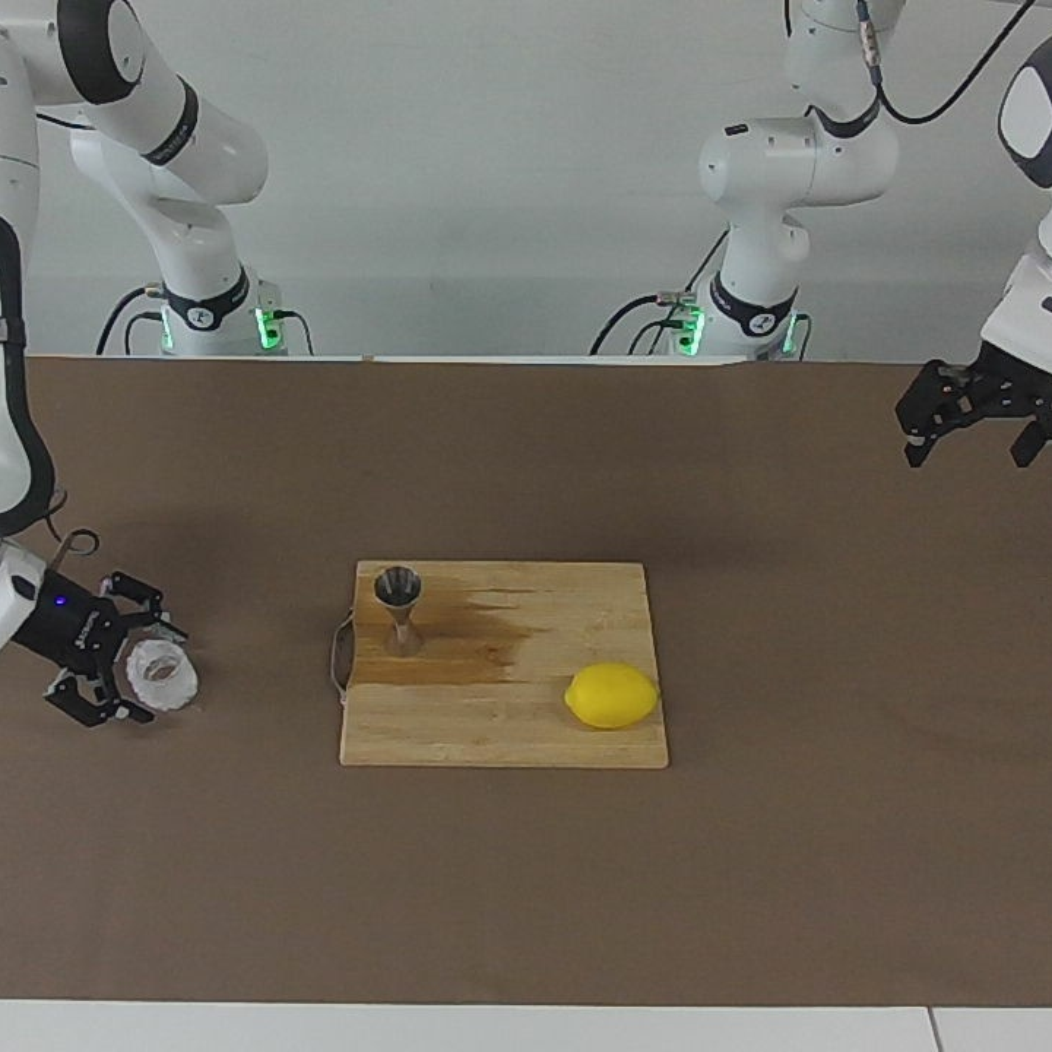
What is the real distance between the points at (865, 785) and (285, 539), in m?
0.684
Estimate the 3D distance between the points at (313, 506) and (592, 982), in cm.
60.5
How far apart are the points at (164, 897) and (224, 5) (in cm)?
135.2
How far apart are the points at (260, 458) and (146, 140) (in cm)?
38.8
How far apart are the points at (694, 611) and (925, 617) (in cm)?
25.9
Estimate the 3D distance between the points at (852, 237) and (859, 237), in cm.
1.6
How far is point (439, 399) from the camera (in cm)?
120.9
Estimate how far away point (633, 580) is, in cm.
102.3
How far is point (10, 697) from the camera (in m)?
0.946
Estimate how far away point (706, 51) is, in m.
1.528
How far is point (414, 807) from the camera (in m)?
0.881
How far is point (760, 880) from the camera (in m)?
0.843
